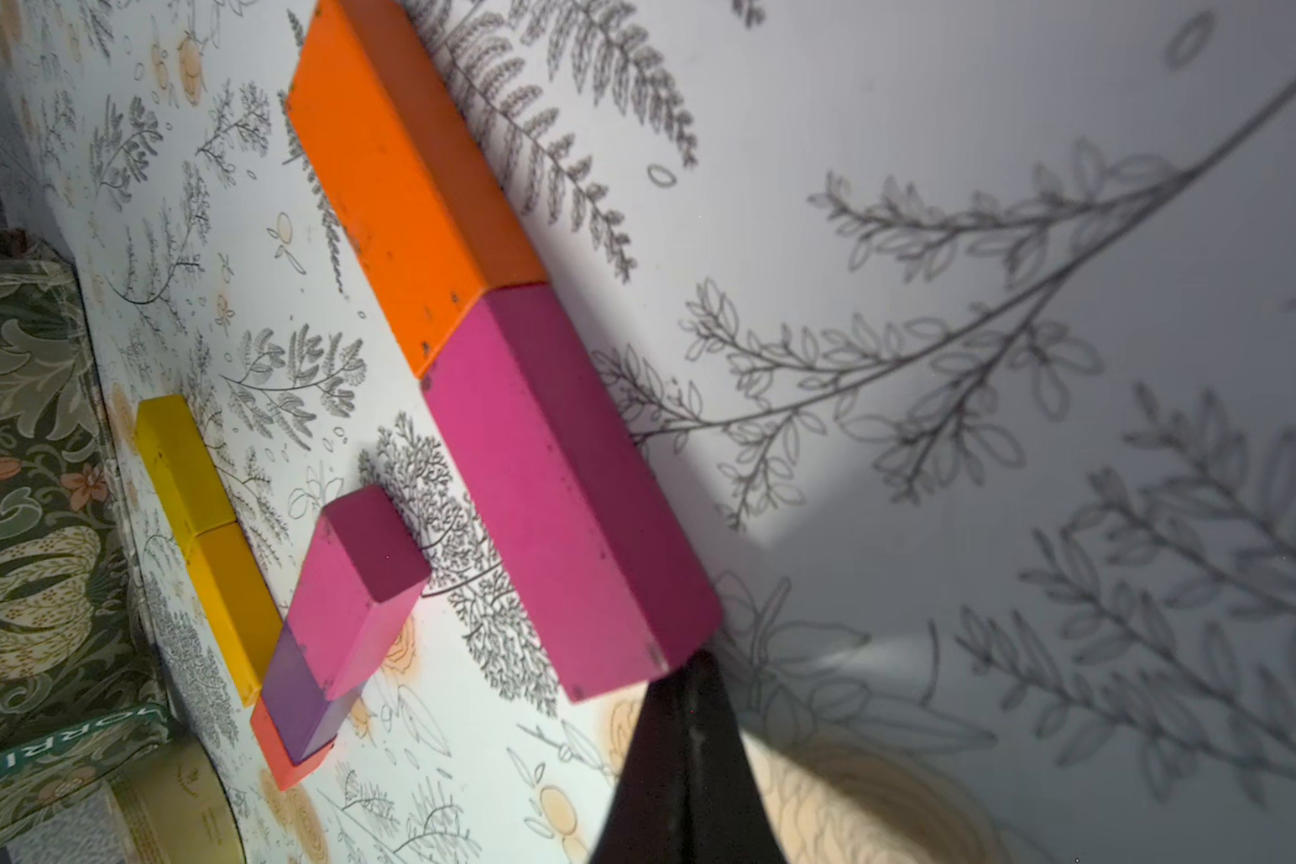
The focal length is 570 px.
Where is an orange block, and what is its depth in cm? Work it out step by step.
Position in the image: (410, 183)
Endpoints: (317, 4), (471, 305)
Apparent size = sqrt((471 - 317)**2 + (305 - 4)**2) = 338 px
True size ~ 5.8 cm
Depth = focal length * true size / apparent size = 570 * 5.8 / 338 = 9.8 cm
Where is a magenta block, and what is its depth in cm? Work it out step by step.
Position in the image: (595, 551)
Endpoints: (475, 303), (657, 677)
Apparent size = sqrt((657 - 475)**2 + (677 - 303)**2) = 416 px
True size ~ 5.8 cm
Depth = focal length * true size / apparent size = 570 * 5.8 / 416 = 7.9 cm
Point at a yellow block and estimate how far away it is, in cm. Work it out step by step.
Position in the image: (243, 614)
Endpoints: (209, 626), (272, 600)
Apparent size = sqrt((272 - 209)**2 + (626 - 600)**2) = 68 px
True size ~ 2.6 cm
Depth = focal length * true size / apparent size = 570 * 2.6 / 68 = 21.8 cm
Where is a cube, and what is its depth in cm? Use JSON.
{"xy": [304, 714], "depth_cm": 17.8}
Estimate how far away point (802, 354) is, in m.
0.075
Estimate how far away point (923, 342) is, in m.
0.066
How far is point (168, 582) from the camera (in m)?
0.325
